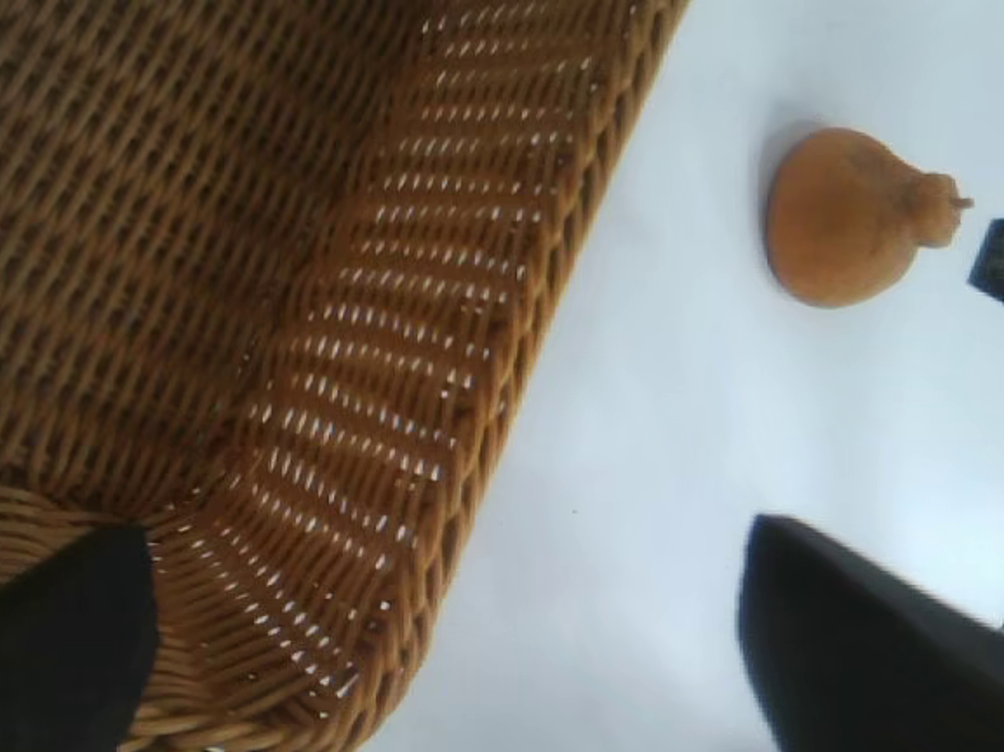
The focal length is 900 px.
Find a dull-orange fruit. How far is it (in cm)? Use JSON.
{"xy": [851, 213], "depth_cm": 38.2}
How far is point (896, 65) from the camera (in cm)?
45.3
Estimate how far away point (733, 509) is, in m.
0.433
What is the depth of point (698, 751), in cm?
44.5
